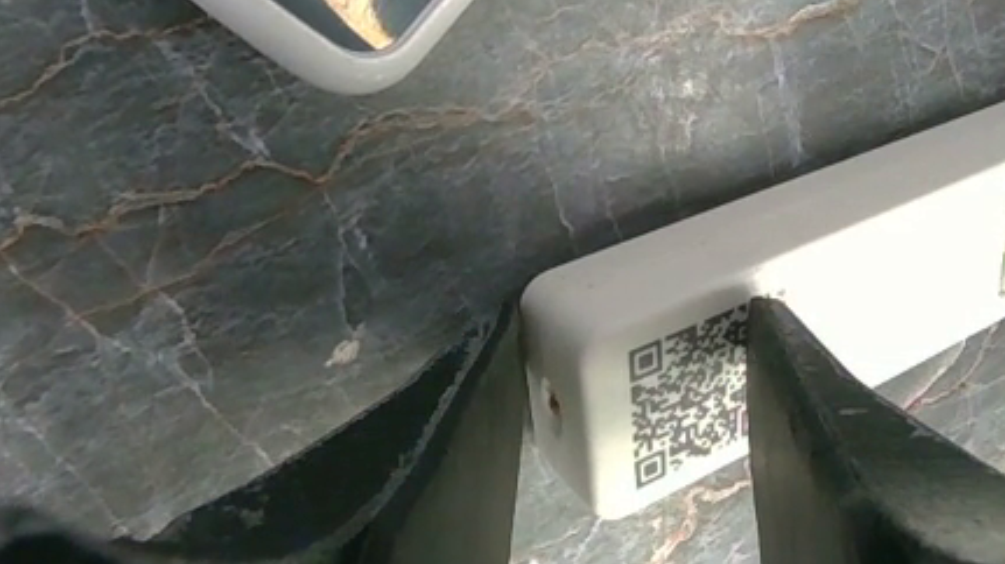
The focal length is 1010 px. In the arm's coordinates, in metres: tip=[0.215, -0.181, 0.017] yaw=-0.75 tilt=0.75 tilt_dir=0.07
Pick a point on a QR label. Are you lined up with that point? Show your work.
QR label: at (689, 369)
Going straight down, the gripper lands at: (632, 324)
Offset right in the picture ≈ 0.004 m
Offset up in the picture ≈ -0.004 m
Picture right, in the arm's axes = (cos(yaw), sin(yaw)) = (cos(-0.75), sin(-0.75)) = (0.732, -0.682)
Picture up, in the arm's axes = (-sin(yaw), cos(yaw)) = (0.682, 0.732)
Move = offset right × picture right + offset up × picture up = 0.004 × (0.732, -0.682) + (-0.004) × (0.682, 0.732) = (0.000, -0.006) m
Goal = tip + move = (0.215, -0.181) + (0.000, -0.006) = (0.215, -0.187) m
Distance to move = √(0.000² + (-0.006)²) = 0.006 m
Lined up (within 0.02 m)? 0.006 < 0.02, so yes
